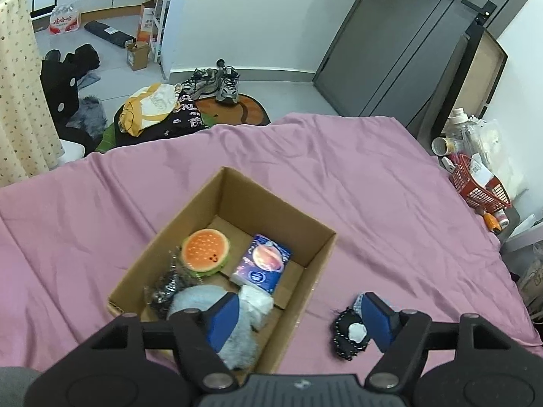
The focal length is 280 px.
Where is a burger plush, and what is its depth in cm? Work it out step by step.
Pixel: (205, 251)
Opposite edges: (189, 235), (222, 268)
Apparent span = sqrt((222 - 189)**2 + (268 - 235)**2) = 47 px
True span ~ 5.3 cm
Distance from the camera = focal length * true span / apparent span = 280 * 5.3 / 47 = 31.6 cm
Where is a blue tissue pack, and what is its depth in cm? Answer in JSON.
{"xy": [263, 264], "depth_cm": 33.2}
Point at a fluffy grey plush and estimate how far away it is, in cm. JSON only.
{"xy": [198, 300], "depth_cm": 23.1}
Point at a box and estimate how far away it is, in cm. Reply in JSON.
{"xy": [266, 213], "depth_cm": 33.7}
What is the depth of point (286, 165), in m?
0.470
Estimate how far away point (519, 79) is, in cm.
73.2
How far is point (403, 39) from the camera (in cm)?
108.0
